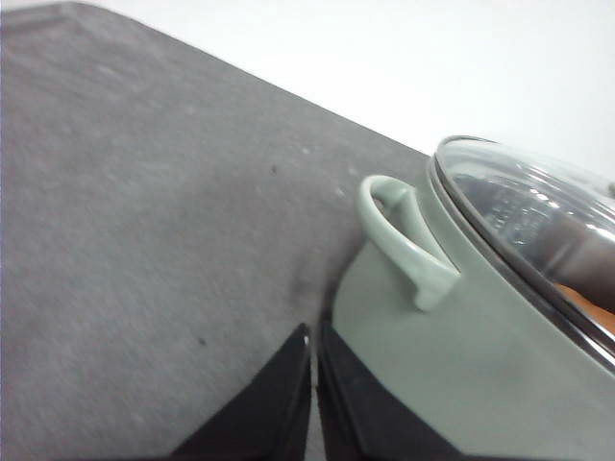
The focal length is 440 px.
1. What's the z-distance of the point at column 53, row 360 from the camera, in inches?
Roughly 8.4 in from the viewpoint.
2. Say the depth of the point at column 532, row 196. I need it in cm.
Close to 33.0 cm.
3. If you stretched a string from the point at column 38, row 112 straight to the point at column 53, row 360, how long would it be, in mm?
About 252 mm.
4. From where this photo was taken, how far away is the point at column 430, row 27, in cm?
It's roughly 65.2 cm from the lens.
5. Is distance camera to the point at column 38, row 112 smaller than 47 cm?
Yes.
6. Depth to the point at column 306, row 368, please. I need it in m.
0.101 m.
